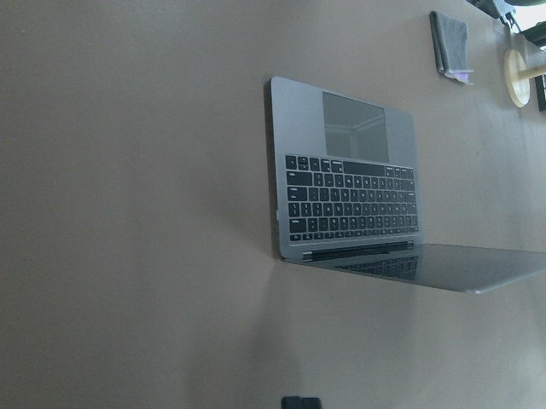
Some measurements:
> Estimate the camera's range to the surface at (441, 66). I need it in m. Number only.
0.712
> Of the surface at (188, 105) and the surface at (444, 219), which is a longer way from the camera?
surface at (444, 219)
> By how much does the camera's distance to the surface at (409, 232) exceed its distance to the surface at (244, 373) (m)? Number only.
0.180
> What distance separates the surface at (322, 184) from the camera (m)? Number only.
0.458
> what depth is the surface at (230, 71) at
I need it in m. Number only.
0.397
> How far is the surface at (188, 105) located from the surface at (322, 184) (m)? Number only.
0.179
